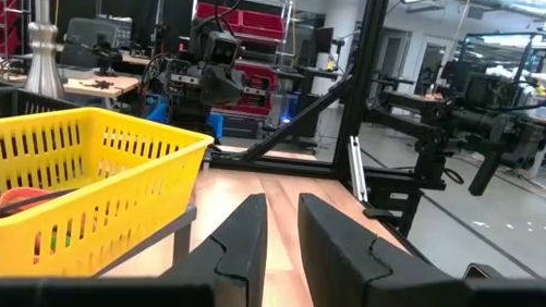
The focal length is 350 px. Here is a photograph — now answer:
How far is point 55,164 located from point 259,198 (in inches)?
8.02

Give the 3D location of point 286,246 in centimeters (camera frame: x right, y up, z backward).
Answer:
(1.8, -13.2, -50.5)

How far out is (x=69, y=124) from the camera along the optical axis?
0.246 meters

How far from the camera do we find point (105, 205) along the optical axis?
0.155 meters

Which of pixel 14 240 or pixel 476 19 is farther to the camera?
pixel 476 19

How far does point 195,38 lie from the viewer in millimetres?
620

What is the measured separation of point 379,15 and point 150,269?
64.8 centimetres

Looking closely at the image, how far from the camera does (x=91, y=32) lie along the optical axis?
8.193 ft

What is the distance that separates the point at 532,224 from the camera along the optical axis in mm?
3201

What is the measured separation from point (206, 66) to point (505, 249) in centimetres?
282.8

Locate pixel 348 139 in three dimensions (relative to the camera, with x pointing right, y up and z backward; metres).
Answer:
(0.167, 0.031, -0.803)

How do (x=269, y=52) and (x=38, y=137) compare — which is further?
(x=269, y=52)

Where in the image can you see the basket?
(41, 186)

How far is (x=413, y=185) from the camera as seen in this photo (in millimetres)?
872

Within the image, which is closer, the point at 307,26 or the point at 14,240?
the point at 14,240

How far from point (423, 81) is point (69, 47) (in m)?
4.541

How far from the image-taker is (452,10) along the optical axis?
4.925 m

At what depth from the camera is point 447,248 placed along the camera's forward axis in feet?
8.070
